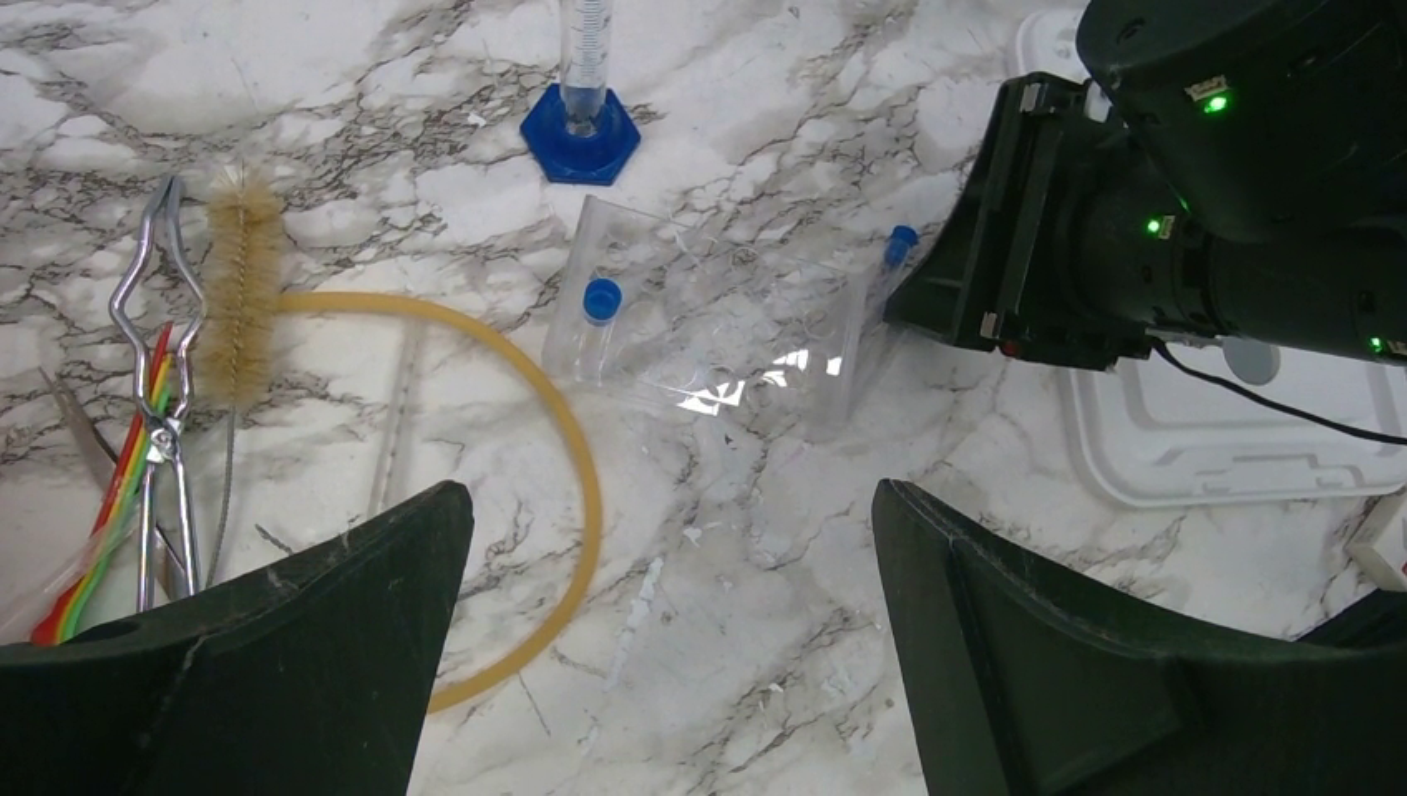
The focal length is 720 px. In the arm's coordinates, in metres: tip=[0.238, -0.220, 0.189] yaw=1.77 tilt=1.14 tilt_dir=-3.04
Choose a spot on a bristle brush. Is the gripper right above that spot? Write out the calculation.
Bristle brush: at (246, 289)
Where the gripper would land: (610, 548)
Gap right in the picture ~ -0.150 m
Gap up in the picture ~ 0.100 m
Picture right, in the arm's axes = (cos(yaw), sin(yaw)) = (cos(1.77), sin(1.77)) = (-0.198, 0.980)
Picture up, in the arm's axes = (-sin(yaw), cos(yaw)) = (-0.980, -0.198)
Move = gap right * picture right + gap up * picture up = -0.150 * (-0.198, 0.980) + 0.100 * (-0.980, -0.198) = (-0.068, -0.167) m
Goal = tip + move = (0.238, -0.220) + (-0.068, -0.167) = (0.170, -0.387) m
Distance to move = sqrt((-0.068)**2 + (-0.167)**2) = 0.180 m
Lined up (within 0.02 m)? 0.180 >= 0.02, so no
